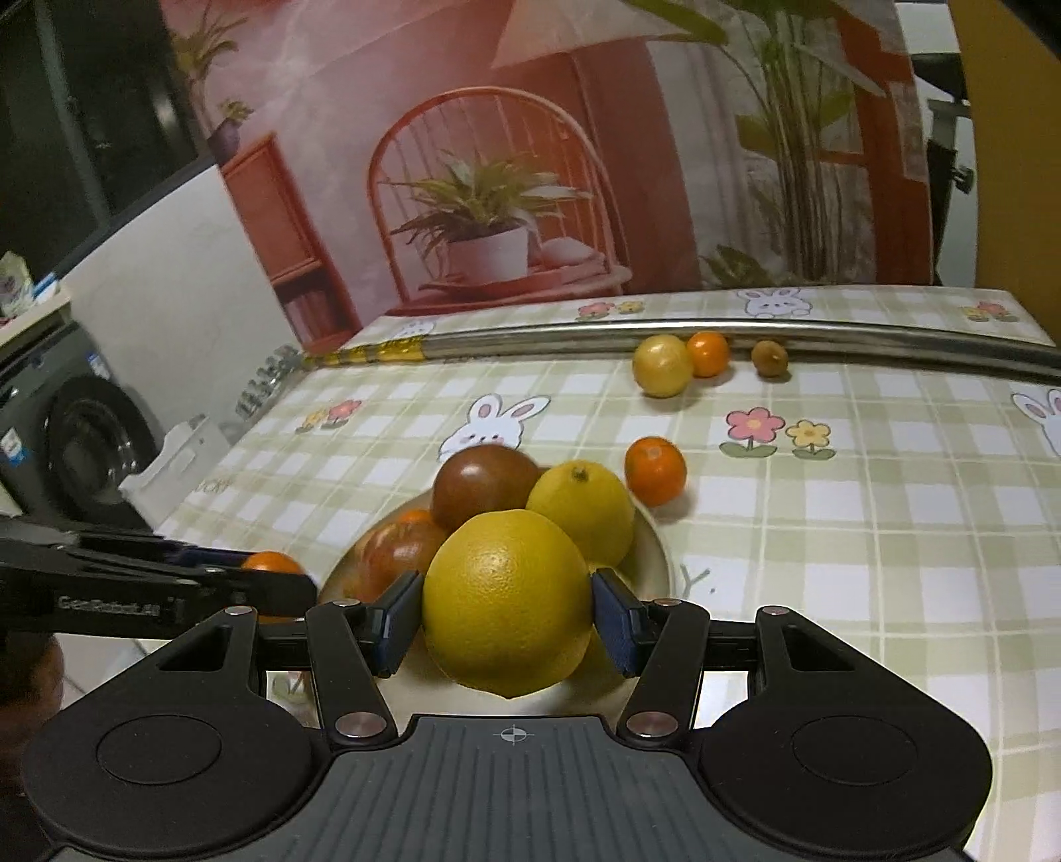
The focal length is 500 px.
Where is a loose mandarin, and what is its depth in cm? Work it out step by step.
Location: (656, 470)
Edges: (647, 437), (664, 505)
Size in pixels = √((664 - 647)² + (505 - 437)²) = 70 px
Real size ≈ 3.9 cm
Distance = focal length × real size / size in pixels = 500 × 3.9 / 70 = 27.9 cm
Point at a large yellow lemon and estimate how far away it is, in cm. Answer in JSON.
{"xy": [508, 599], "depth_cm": 11.3}
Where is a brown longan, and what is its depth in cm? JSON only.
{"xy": [769, 359], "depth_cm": 32.4}
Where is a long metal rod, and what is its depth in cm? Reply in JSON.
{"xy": [730, 334], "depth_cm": 36.0}
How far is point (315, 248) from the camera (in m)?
0.834
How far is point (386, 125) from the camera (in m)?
0.638
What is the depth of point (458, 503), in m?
0.251
